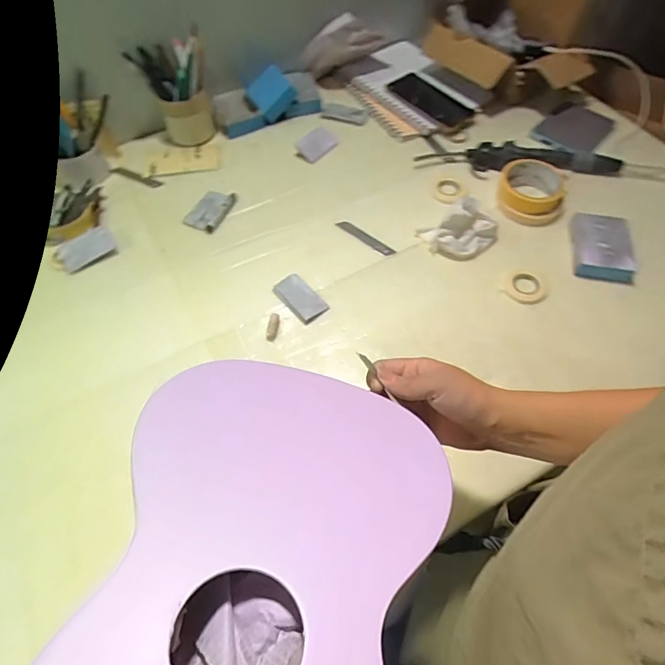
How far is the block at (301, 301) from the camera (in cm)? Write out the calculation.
Edge pixels: (282, 279), (318, 316)
Real size: about 7.1 cm
Size in pixels = sqrt((318 - 282)^2 + (316 - 279)^2) = 52 px
Focal length: about 440 px
Depth = focal length * real size / size in pixels = 440 * 7.1 / 52 = 60.1 cm
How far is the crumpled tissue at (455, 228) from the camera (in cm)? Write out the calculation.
Edge pixels: (433, 253), (487, 214)
Real size: about 9.5 cm
Size in pixels = sqrt((487 - 433)^2 + (253 - 214)^2) = 67 px
Depth = focal length * real size / size in pixels = 440 * 9.5 / 67 = 62.4 cm
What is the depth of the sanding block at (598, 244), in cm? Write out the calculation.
Edge pixels: (602, 215), (602, 281)
Real size: about 9.1 cm
Size in pixels = 281 - 215 = 66 px
Depth = focal length * real size / size in pixels = 440 * 9.1 / 66 = 60.7 cm
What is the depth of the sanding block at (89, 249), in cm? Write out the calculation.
Edge pixels: (58, 263), (113, 236)
Real size: about 9.0 cm
Size in pixels = sqrt((113 - 58)^2 + (263 - 236)^2) = 61 px
Depth = focal length * real size / size in pixels = 440 * 9.0 / 61 = 64.9 cm
